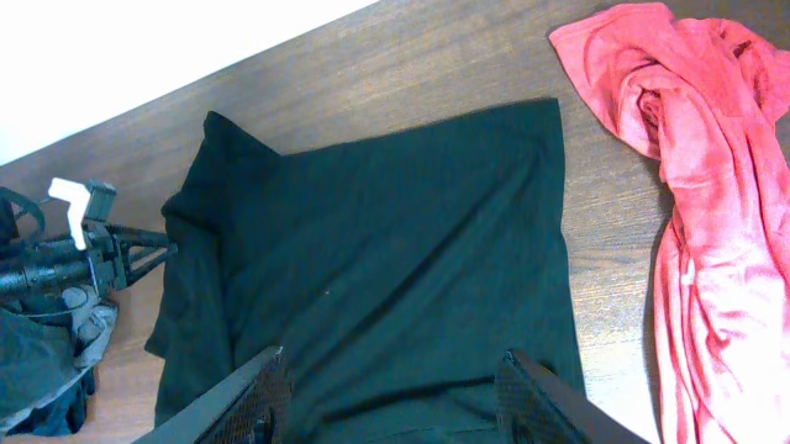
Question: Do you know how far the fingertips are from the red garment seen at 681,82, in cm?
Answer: roughly 42.2 centimeters

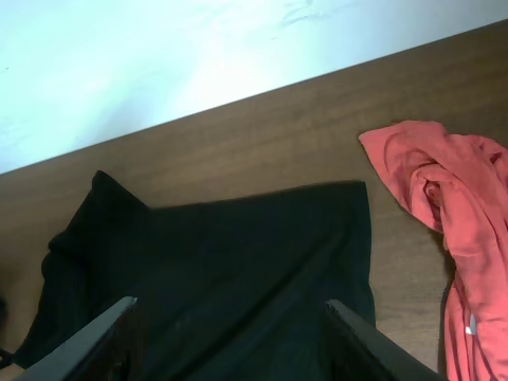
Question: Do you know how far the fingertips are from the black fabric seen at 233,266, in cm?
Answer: roughly 44.3 centimeters

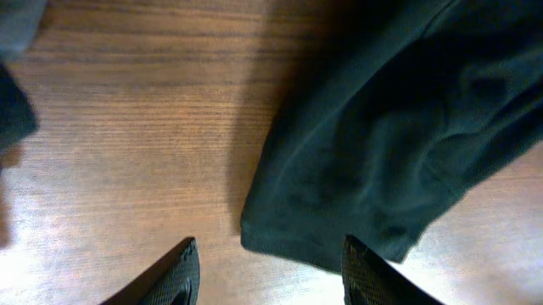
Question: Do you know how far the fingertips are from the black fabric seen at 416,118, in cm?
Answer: roughly 11.6 centimeters

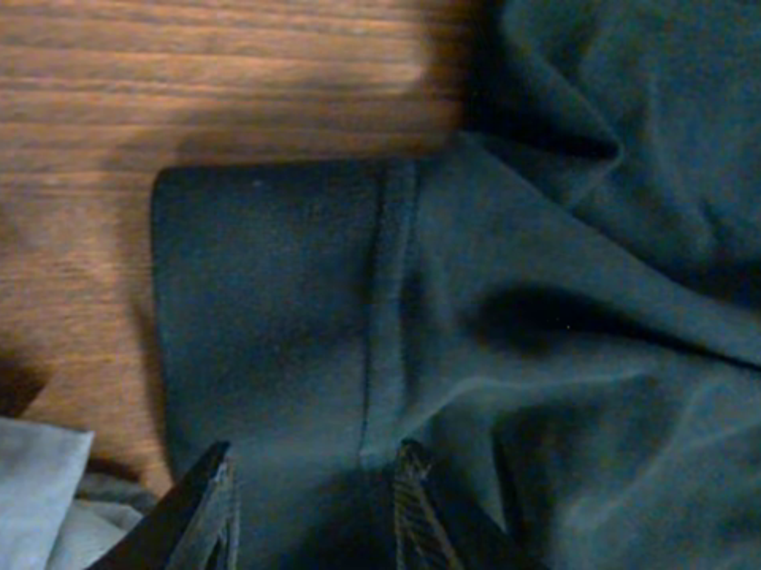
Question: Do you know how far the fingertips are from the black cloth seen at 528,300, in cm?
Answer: roughly 10.8 centimeters

